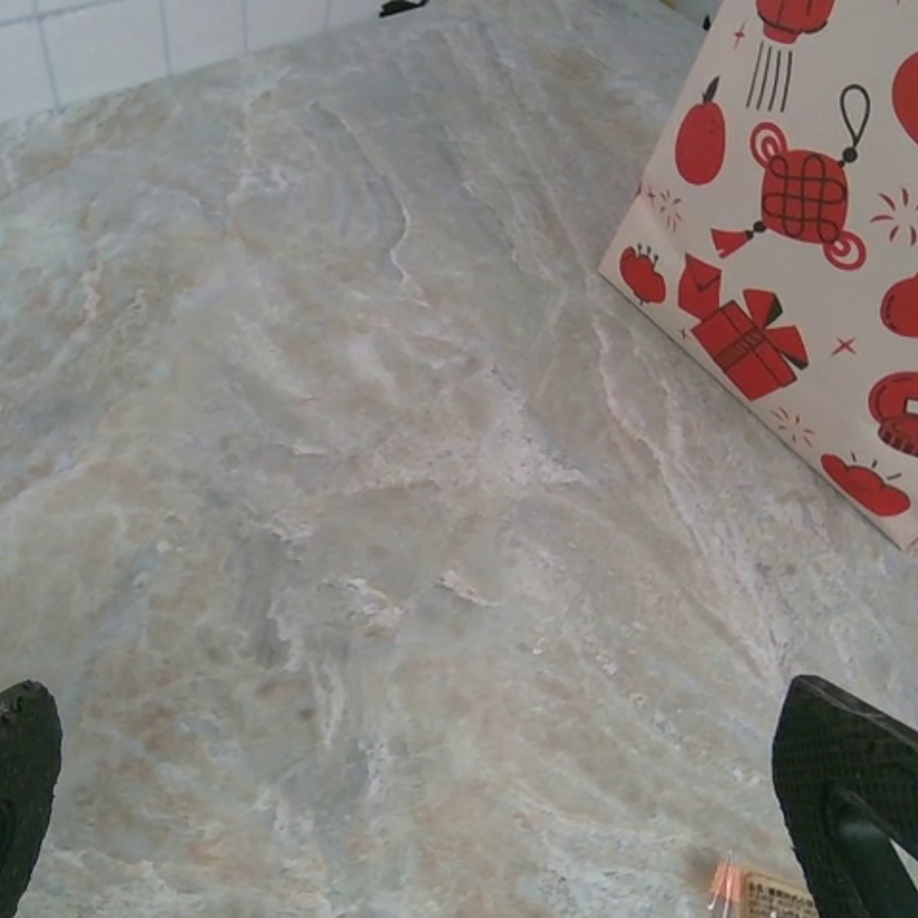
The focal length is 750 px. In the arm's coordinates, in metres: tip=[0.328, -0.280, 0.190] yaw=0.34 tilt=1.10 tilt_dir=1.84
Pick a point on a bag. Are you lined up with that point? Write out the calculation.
Bag: at (871, 230)
Going straight down, the gripper lands at: (333, 880)
Error right in the image ≈ 0.175 m
Error up in the image ≈ 0.196 m
Image right, in the arm's axes = (cos(yaw), sin(yaw)) = (cos(0.34), sin(0.34)) = (0.943, 0.333)
Image up, in the arm's axes = (-sin(yaw), cos(yaw)) = (-0.333, 0.943)
Move = error right × image right + error up × image up = 0.175 × (0.943, 0.333) + 0.196 × (-0.333, 0.943) = (0.100, 0.243) m
Goal = tip + move = (0.328, -0.280) + (0.100, 0.243) = (0.428, -0.037) m
Length of the move = √(0.100² + 0.243²) = 0.263 m
Lined up (within 0.02 m)? 0.263 ≥ 0.02, so no
